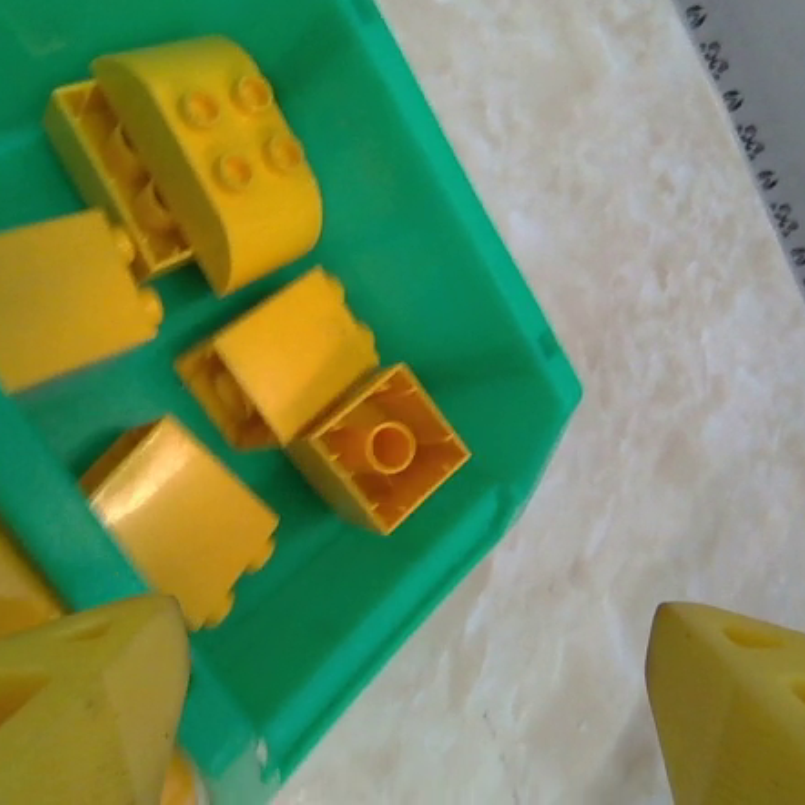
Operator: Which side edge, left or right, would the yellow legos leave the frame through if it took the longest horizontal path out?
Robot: Right.
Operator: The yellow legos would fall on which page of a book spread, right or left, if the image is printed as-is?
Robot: Left.
